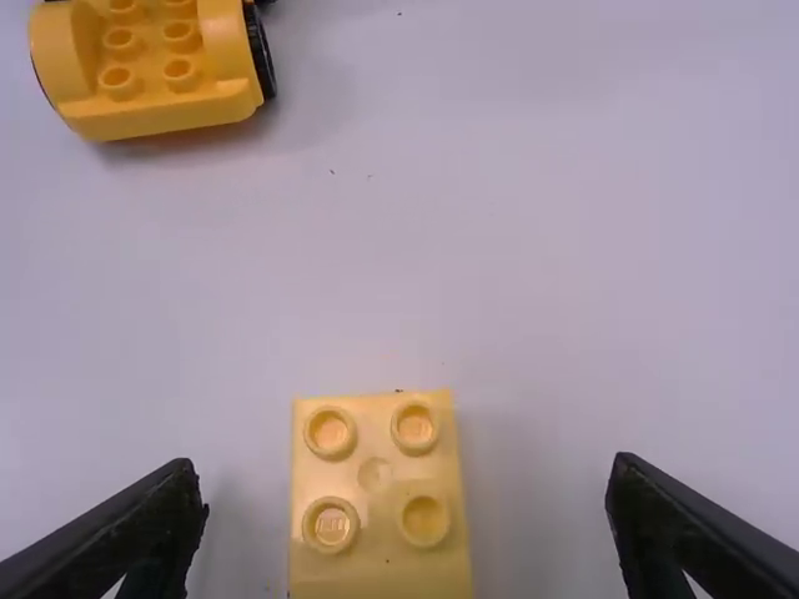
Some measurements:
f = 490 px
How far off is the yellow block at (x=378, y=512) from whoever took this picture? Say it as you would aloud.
three inches
